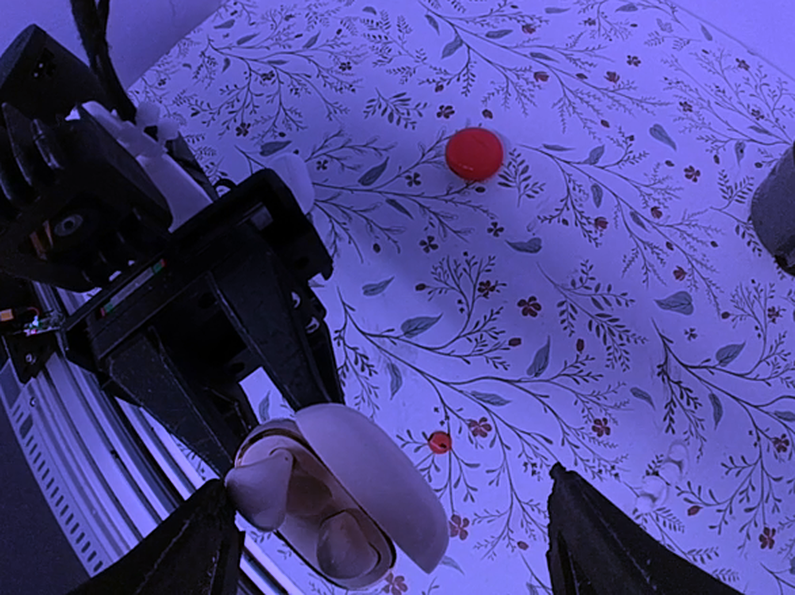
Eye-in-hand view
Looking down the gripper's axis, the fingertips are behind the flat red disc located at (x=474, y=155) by 30.8 cm.
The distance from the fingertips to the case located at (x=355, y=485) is 0.9 cm.
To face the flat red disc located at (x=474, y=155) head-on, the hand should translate 7.2 cm right and 1.3 cm up.
